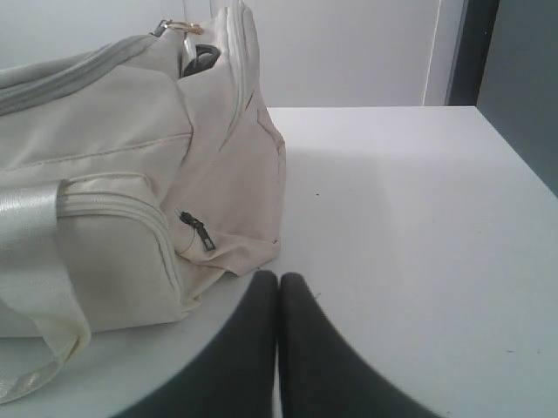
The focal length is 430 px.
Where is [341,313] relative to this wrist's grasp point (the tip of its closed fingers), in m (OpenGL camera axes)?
(0.051, -0.065, -0.225)

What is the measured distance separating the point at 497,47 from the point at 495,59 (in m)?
0.028

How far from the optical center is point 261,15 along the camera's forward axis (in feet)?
3.407

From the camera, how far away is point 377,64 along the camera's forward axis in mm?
1093

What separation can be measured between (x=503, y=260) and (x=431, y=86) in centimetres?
81.9

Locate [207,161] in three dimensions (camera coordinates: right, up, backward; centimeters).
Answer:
(-4.6, 1.9, -27.6)

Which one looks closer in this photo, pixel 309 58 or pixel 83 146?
pixel 83 146

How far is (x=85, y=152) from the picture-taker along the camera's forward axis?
243 mm

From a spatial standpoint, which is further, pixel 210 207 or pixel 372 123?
pixel 372 123

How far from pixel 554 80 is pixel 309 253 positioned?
0.943m

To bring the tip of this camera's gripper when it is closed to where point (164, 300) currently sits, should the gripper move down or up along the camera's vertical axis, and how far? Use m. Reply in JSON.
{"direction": "down", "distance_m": 0.041}

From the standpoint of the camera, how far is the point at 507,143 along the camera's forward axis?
589 mm

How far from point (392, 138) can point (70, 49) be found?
2.935 feet

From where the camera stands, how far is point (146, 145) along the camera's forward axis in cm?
24.4

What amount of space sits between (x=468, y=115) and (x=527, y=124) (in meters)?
0.544

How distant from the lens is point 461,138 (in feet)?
1.976

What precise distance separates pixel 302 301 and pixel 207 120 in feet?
0.617

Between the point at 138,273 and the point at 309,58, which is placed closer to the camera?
the point at 138,273

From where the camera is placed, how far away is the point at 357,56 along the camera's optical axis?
108.2 cm

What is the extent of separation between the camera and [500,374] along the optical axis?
29.7 centimetres

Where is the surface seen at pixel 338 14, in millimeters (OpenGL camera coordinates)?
(144, 422, -1030)

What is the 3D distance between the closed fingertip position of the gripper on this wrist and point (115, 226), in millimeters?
141

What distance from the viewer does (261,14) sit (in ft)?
3.402

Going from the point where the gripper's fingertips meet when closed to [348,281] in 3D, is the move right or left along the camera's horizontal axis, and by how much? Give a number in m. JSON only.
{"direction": "right", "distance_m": 0.061}

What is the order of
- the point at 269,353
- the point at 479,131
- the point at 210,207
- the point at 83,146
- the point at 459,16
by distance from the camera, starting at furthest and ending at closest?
1. the point at 459,16
2. the point at 479,131
3. the point at 210,207
4. the point at 83,146
5. the point at 269,353

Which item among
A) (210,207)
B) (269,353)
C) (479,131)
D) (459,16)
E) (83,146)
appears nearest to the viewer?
(269,353)

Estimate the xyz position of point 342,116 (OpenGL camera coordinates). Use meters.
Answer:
(0.102, 0.120, -0.684)
